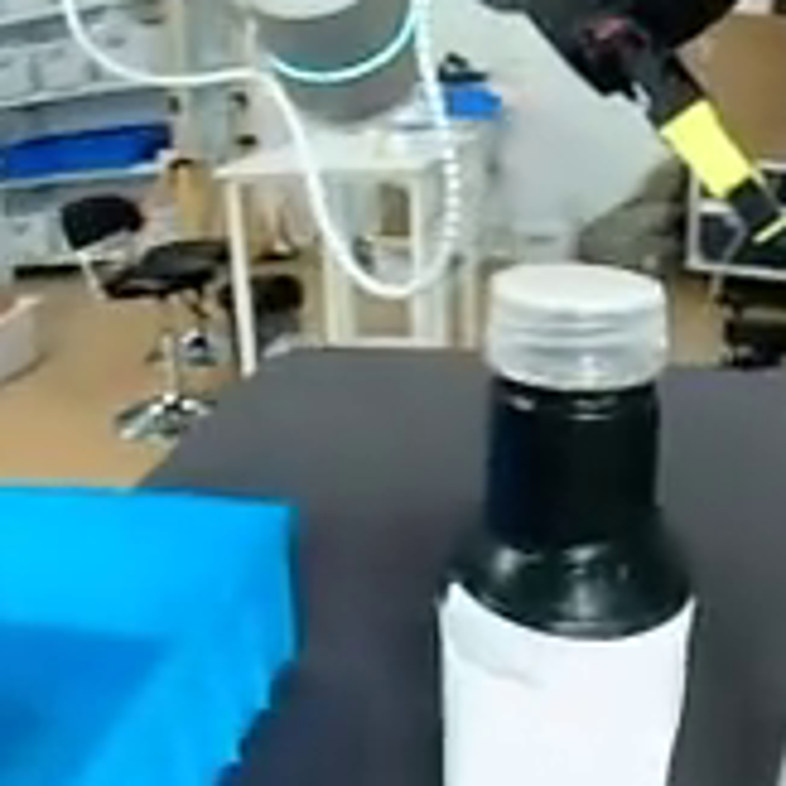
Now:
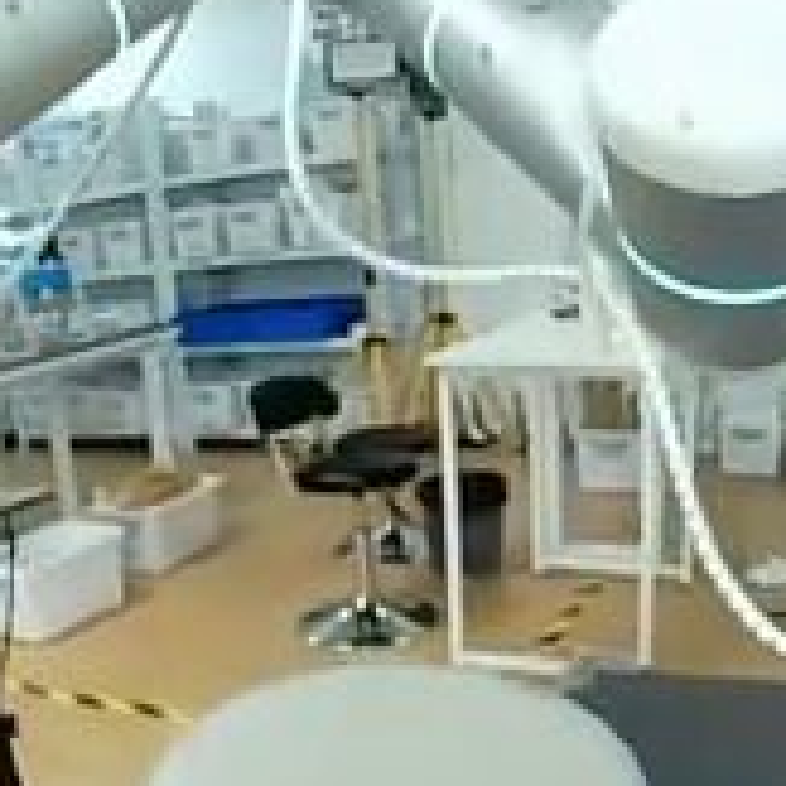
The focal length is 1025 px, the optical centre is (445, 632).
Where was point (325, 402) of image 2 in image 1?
[131, 218]
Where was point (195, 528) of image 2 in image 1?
[16, 346]
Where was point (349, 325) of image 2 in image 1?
[155, 151]
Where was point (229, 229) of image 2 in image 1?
[41, 66]
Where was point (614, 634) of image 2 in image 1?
hidden
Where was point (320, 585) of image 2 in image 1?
[133, 389]
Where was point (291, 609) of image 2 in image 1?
[107, 410]
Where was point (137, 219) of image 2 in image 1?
out of view
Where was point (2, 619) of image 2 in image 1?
out of view
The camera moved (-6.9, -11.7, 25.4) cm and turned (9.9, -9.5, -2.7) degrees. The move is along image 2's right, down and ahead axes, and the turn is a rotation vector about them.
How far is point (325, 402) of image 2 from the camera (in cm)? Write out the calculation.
Same point in image 1: (131, 218)
Lens distortion: too large to triangulate
Depth ≈ 260.2 cm
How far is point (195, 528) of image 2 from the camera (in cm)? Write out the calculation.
Same point in image 1: (16, 346)
Lens distortion: too large to triangulate
Depth ≈ 314.0 cm
